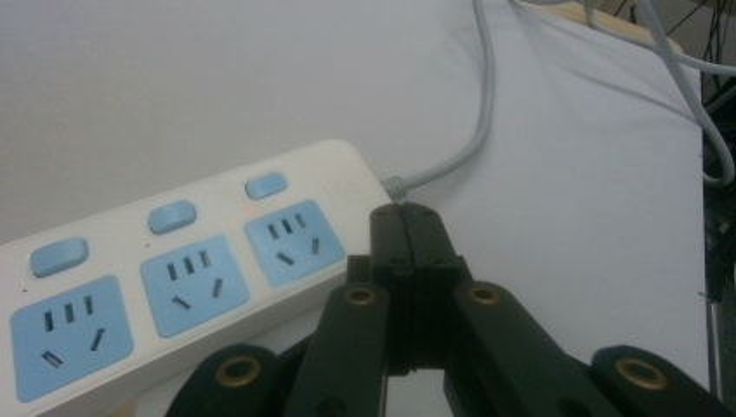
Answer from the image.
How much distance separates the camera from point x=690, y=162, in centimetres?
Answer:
27.1 cm
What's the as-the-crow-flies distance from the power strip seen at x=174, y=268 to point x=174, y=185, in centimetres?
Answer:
7.3 cm
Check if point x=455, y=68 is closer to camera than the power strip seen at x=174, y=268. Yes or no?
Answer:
no
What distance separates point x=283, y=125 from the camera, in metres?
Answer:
0.239 m
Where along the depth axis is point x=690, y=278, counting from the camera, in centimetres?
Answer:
21.6 cm
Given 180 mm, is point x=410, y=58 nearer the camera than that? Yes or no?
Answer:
no
